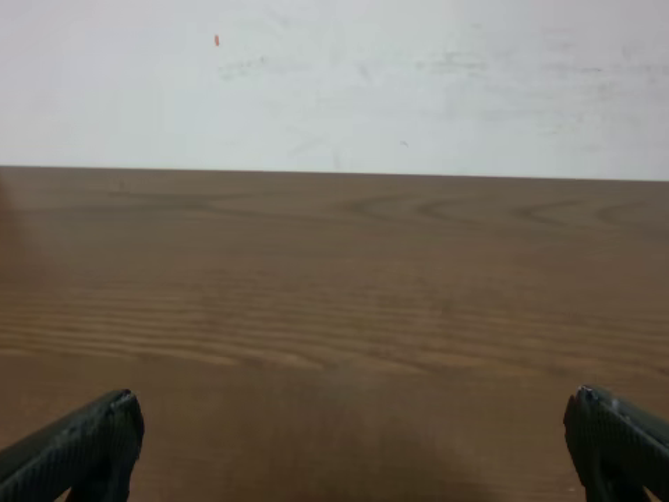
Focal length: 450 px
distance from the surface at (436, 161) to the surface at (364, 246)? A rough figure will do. 0.20 m
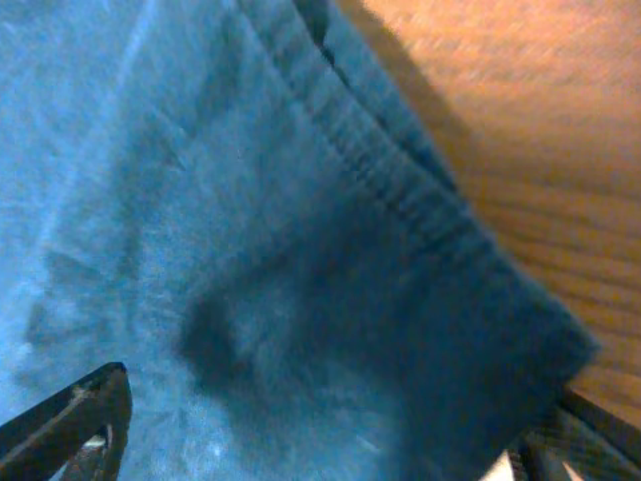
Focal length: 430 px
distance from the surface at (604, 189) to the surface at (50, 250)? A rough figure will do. 0.18 m
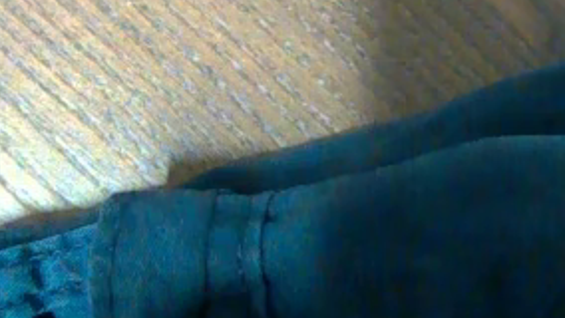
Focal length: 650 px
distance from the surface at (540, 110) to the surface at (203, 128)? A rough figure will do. 0.06 m
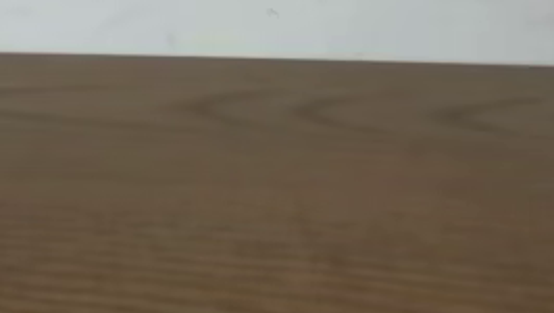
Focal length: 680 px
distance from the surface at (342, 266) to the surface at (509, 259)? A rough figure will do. 0.09 m
